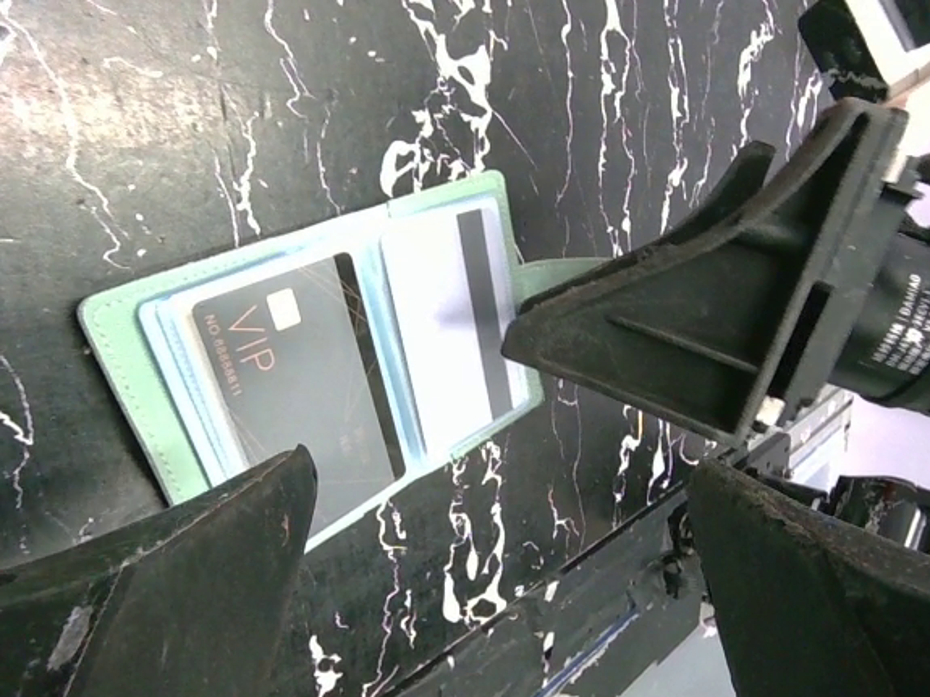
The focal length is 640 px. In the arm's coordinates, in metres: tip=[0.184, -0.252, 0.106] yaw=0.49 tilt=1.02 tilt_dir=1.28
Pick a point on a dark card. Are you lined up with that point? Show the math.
Dark card: at (288, 346)
Where the gripper would land if lowered straight down: (310, 414)
Gap right in the picture ≈ -0.005 m
Gap up in the picture ≈ 0.022 m
Picture right, in the arm's axes = (cos(yaw), sin(yaw)) = (cos(0.49), sin(0.49)) = (0.882, 0.471)
Picture up, in the arm's axes = (-sin(yaw), cos(yaw)) = (-0.471, 0.882)
Move = gap right × picture right + gap up × picture up = -0.005 × (0.882, 0.471) + 0.022 × (-0.471, 0.882) = (-0.015, 0.017) m
Target = tip + move = (0.184, -0.252) + (-0.015, 0.017) = (0.169, -0.235) m
Distance to move = √((-0.015)² + 0.017²) = 0.023 m
Lined up (within 0.02 m)? 0.023 ≥ 0.02, so no
